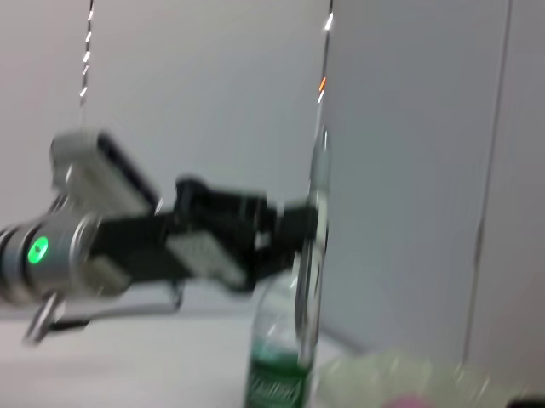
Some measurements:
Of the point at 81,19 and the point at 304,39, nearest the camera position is the point at 81,19.
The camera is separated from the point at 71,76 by 762 mm.
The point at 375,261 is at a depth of 767 mm.
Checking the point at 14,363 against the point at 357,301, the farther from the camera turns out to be the point at 357,301.
